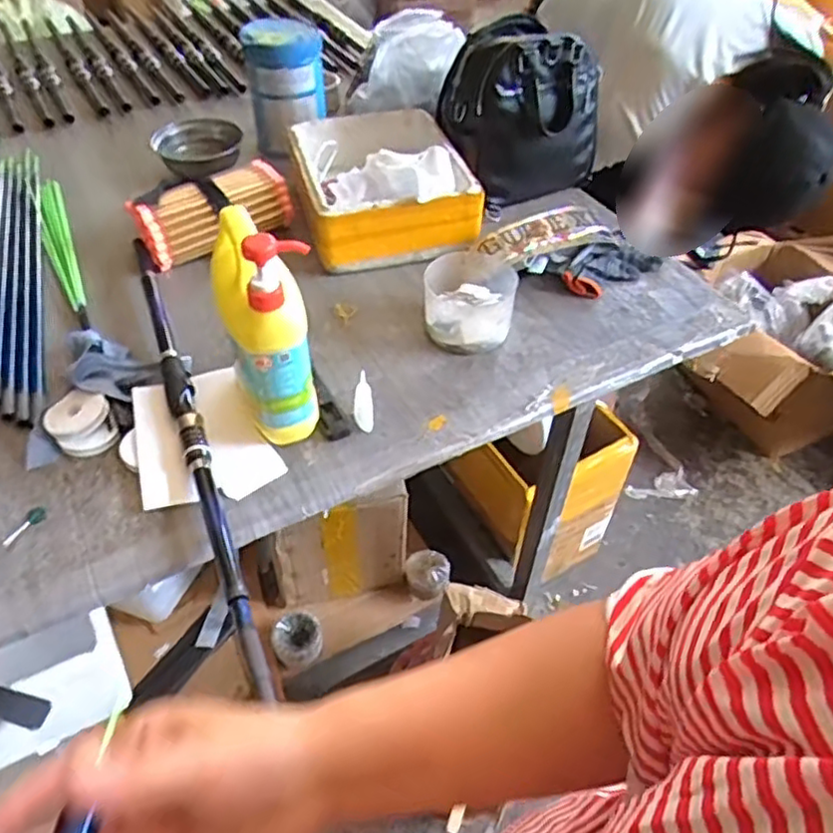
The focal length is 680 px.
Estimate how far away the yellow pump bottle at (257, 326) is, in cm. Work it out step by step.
Edges: (245, 208), (259, 430)
Real span ≈ 22.6 cm
Span in pixels = √((259 − 245)² + (430 − 208)²) = 222 px
Distance from the camera = focal length × real span ÷ span in pixels = 680 × 22.6 ÷ 222 = 69.2 cm
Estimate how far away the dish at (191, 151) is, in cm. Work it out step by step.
Edges: (149, 144), (241, 144)
Real span ≈ 15.8 cm
Span in pixels = 241 − 149 = 92 px
Distance from the camera = focal length × real span ÷ span in pixels = 680 × 15.8 ÷ 92 = 116.8 cm
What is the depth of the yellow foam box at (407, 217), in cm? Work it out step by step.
Edges: (299, 204), (473, 176)
Real span ≈ 27.4 cm
Span in pixels = √((473 − 299)² + (204 − 176)²) = 176 px
Distance from the camera = focal length × real span ÷ span in pixels = 680 × 27.4 ÷ 176 = 105.9 cm
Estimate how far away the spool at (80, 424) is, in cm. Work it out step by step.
Edges: (42, 424), (117, 424)
Real span ≈ 8.3 cm
Span in pixels = 117 − 42 = 75 px
Distance from the camera = focal length × real span ÷ span in pixels = 680 × 8.3 ÷ 75 = 75.3 cm
